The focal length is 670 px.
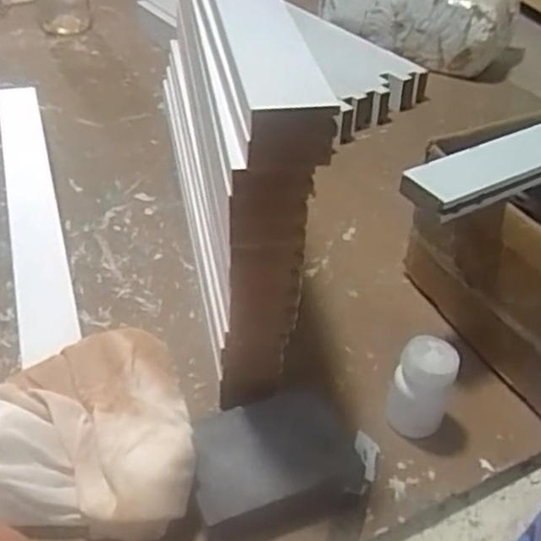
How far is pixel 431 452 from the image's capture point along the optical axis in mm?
434

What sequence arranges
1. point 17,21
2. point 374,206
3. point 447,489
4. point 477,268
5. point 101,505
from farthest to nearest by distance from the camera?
point 17,21 → point 374,206 → point 477,268 → point 447,489 → point 101,505

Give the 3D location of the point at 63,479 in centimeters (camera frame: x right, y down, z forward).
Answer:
(-11.8, 11.9, 37.8)

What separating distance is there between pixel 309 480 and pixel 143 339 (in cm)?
14.7

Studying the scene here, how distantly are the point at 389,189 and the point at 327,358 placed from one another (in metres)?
0.254

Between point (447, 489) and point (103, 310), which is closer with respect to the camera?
point (447, 489)

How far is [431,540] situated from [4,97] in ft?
2.130

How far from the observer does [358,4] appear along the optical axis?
882 mm

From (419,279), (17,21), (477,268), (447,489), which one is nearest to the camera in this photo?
(447,489)

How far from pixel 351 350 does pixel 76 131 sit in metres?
0.444

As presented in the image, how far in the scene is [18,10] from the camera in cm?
104.3

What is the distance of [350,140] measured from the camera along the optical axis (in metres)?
0.748

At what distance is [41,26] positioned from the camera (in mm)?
984

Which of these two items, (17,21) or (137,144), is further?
(17,21)

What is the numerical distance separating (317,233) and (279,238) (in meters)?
0.277

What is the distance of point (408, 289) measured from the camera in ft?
1.828

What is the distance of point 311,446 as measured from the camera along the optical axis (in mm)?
397

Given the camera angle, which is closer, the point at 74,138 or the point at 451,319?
the point at 451,319

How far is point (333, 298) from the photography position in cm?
54.5

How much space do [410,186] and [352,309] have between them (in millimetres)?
141

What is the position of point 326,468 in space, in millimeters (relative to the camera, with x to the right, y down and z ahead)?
(33, 116, 389)

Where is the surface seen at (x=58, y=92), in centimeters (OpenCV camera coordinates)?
(-26.0, -21.9, 82.5)

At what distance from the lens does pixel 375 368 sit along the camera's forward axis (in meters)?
0.485
